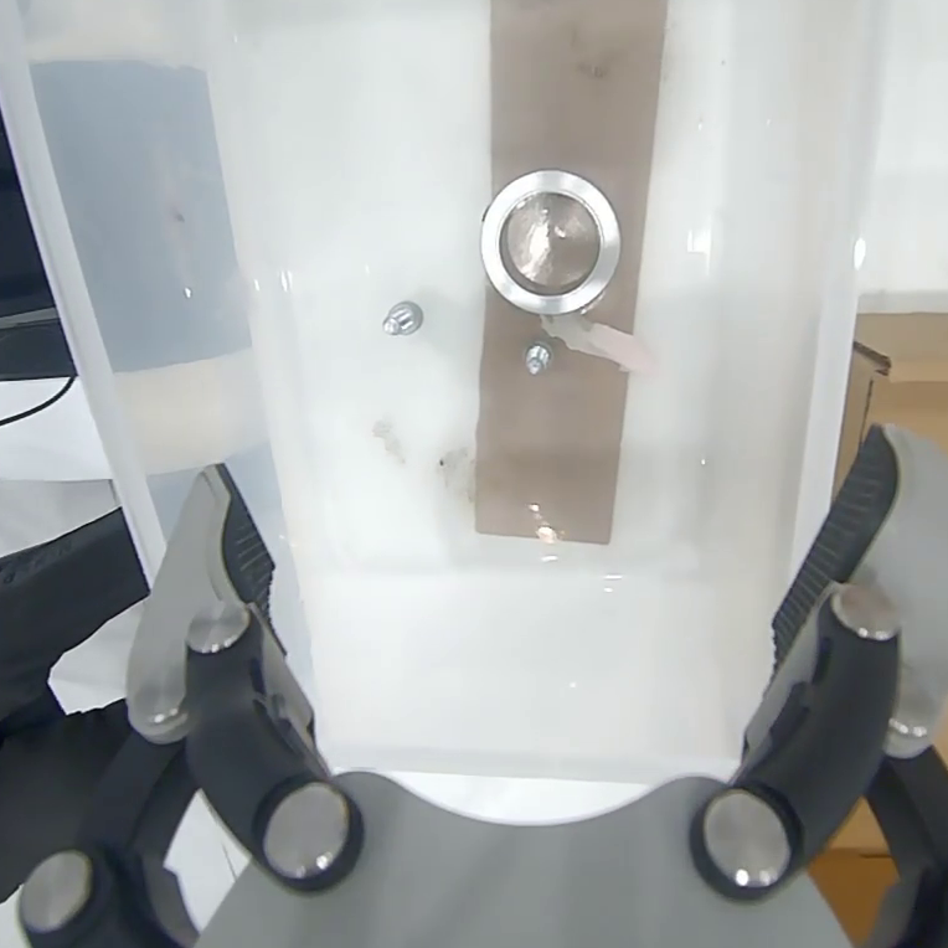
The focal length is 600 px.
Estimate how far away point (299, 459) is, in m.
0.264
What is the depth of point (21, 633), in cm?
68.6
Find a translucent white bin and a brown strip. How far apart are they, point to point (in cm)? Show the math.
Translucent white bin: pixel (237, 15), depth ≈ 19.9 cm
Brown strip: pixel (575, 51), depth ≈ 20.0 cm
Gap in the image plane ≈ 11.8 cm
Depth gap = 20.0 − 19.9 = 0.1 cm
Total distance = √(gap in the image plane² + depth gap²) = √(11.8² + 0.1²) = 11.8 cm
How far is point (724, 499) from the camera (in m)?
0.260
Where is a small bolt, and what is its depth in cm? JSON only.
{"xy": [403, 320], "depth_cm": 23.4}
